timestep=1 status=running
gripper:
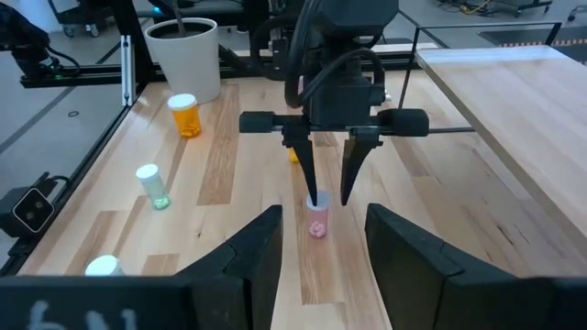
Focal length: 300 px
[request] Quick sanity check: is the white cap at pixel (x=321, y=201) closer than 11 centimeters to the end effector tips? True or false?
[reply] false
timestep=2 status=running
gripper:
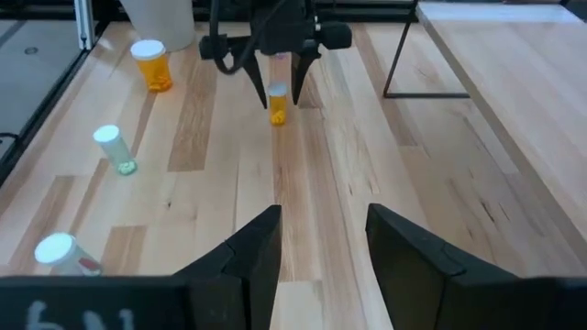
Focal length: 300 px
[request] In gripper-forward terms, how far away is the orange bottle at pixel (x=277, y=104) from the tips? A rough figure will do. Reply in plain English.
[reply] The forward distance from the fingertips along the gripper's pointing direction to the orange bottle at pixel (x=277, y=104) is 31 centimeters.
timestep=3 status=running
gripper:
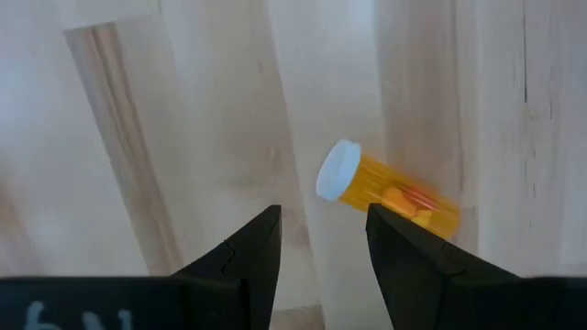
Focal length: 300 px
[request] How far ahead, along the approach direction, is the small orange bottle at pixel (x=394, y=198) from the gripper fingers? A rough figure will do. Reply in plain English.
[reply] Along the gripper's pointing direction, the small orange bottle at pixel (x=394, y=198) lies ahead of the fingertips by 3 centimeters.
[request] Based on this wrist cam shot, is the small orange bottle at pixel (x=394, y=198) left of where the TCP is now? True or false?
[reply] false
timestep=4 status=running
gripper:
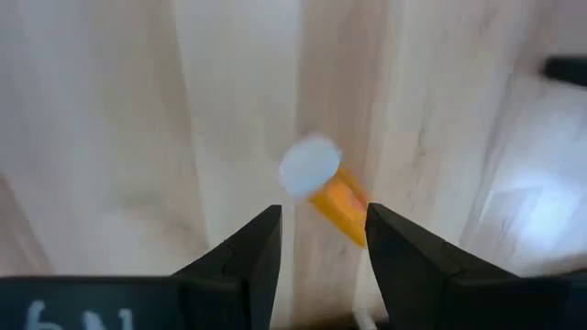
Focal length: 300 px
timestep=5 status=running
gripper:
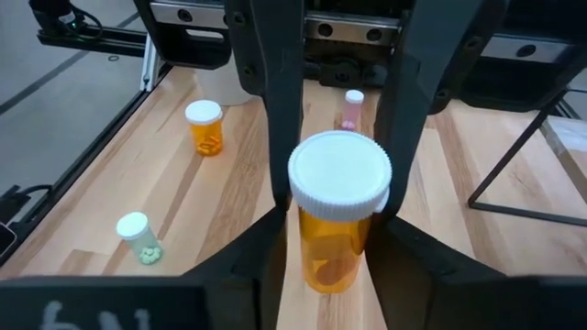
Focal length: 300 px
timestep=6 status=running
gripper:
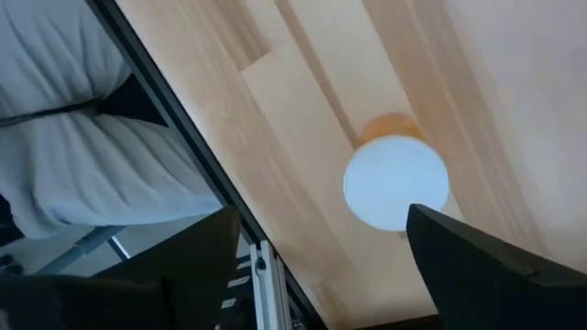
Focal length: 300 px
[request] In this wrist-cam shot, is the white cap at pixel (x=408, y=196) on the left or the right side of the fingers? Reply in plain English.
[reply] Measured against the claw, the white cap at pixel (x=408, y=196) lies right.
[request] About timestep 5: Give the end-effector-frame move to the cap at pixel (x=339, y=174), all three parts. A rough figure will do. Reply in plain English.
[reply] The end effector reaches the cap at pixel (x=339, y=174) with its fingertips after moving 0 centimeters right, 3 centimeters up and 2 centimeters back.
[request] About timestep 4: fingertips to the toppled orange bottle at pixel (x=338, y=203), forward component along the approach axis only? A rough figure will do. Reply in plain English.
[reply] Depth-wise, along the approach, the toppled orange bottle at pixel (x=338, y=203) lies in front of the fingers by 3 centimeters.
